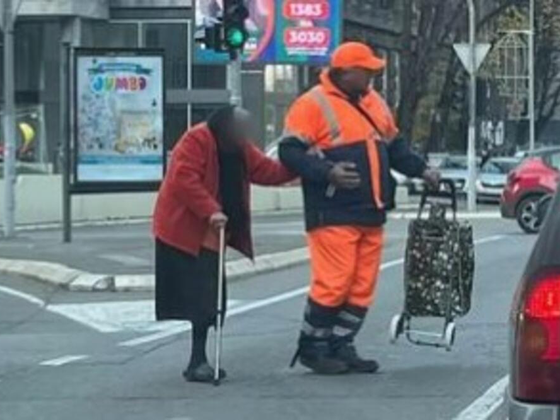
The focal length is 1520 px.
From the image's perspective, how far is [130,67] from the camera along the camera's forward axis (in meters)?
20.7

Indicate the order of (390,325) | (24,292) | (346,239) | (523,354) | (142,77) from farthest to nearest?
1. (142,77)
2. (24,292)
3. (390,325)
4. (346,239)
5. (523,354)

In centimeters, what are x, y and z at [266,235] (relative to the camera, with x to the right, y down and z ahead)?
(-20, 37, 2211)

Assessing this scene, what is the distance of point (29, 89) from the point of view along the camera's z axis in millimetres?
50426

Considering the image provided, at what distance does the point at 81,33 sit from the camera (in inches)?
1959

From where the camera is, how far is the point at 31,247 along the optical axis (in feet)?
66.4

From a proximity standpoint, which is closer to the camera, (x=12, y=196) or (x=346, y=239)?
(x=346, y=239)

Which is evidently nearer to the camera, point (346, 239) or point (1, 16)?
point (346, 239)

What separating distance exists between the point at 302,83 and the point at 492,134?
13550mm

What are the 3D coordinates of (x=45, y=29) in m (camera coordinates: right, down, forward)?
(-7.88, -6.04, 50.93)

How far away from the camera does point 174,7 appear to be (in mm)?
50345

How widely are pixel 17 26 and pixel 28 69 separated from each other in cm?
145

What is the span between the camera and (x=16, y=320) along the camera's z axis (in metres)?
12.9

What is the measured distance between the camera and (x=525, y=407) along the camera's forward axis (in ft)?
14.4

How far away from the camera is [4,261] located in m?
17.7

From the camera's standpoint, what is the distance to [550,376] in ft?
14.3

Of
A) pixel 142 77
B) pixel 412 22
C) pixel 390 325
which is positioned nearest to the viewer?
pixel 390 325

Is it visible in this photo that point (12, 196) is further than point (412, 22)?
No

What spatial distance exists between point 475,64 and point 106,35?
2192 centimetres

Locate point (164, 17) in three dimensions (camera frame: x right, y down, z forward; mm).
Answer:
(-3851, -6412, 50561)

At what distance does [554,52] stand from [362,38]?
12796 millimetres

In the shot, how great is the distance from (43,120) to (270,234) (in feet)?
78.1

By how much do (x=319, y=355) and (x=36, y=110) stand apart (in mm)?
36228
